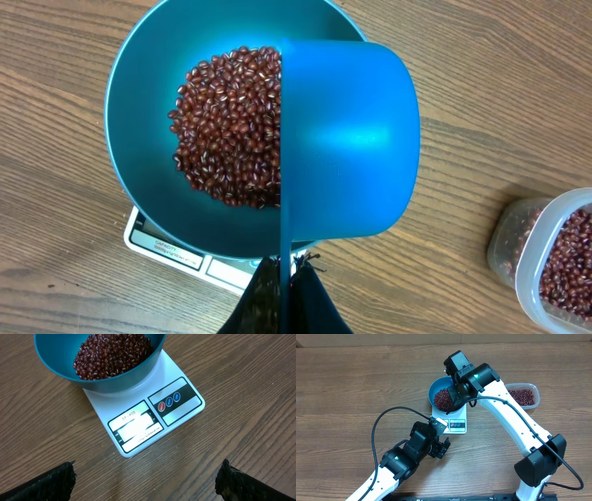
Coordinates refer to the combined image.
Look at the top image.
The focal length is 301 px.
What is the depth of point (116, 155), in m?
0.17
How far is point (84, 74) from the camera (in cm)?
26.5
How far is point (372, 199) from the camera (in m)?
0.10
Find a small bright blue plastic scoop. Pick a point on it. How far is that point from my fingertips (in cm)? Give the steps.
Where the fingertips would meet: at (293, 276), depth ≈ 9.5 cm
Small bright blue plastic scoop: at (347, 139), depth ≈ 9.2 cm
Ahead = object depth − fingertip depth = 9.2 − 9.5 = -0.3 cm
Right of the fingertips ≈ 1.7 cm
Down from the fingertips ≈ -4.3 cm
Distance = √(ahead² + right² + down²) = √((-0.3)² + 1.7² + (-4.3)²) = 4.6 cm
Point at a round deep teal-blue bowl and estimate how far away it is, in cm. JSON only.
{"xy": [129, 110], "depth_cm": 18.7}
